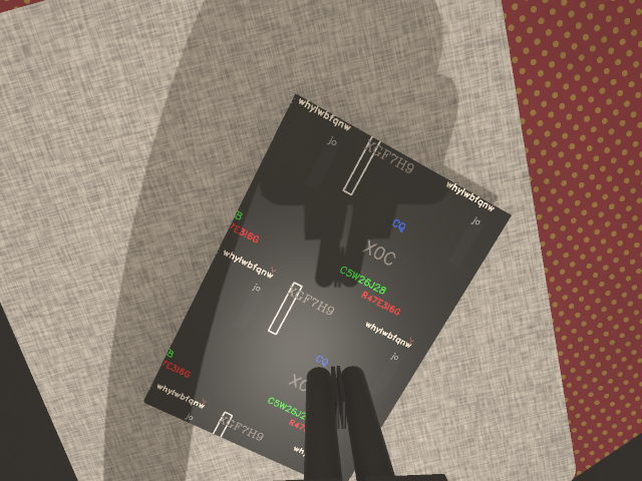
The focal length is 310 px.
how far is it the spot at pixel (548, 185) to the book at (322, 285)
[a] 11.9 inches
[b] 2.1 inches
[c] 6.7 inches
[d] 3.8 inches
c

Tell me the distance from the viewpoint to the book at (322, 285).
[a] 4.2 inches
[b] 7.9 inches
b

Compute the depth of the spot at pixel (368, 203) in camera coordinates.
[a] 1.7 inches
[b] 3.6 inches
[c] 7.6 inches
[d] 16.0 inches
c

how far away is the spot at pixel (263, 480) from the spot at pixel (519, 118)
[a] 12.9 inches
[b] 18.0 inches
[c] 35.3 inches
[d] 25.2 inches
a

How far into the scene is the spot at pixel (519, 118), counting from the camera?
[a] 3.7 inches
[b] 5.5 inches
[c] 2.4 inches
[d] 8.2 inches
d

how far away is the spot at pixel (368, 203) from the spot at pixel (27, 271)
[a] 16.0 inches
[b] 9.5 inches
b

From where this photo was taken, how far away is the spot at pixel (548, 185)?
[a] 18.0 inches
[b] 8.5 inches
b

